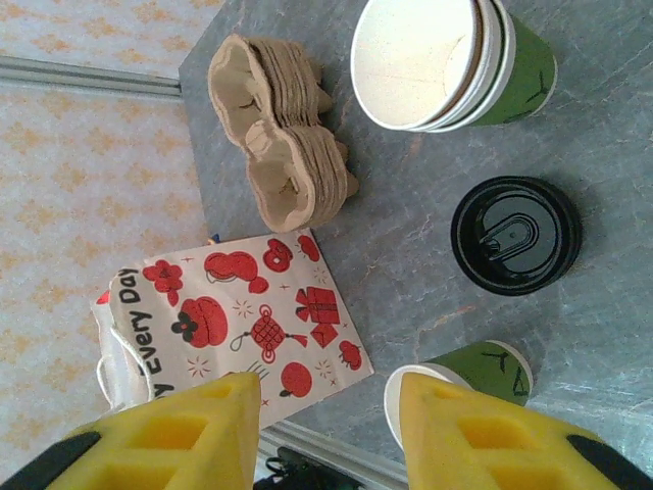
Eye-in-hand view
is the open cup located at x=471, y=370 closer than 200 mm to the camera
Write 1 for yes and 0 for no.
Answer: 0
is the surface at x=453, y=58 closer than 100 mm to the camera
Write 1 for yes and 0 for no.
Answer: 0
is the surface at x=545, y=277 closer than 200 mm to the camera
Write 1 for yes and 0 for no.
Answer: 0
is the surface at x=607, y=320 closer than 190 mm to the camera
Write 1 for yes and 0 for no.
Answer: 0
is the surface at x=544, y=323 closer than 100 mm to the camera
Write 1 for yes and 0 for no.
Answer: 0
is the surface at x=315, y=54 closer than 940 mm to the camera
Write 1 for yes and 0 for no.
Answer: 1
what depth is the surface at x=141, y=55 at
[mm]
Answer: About 757 mm.
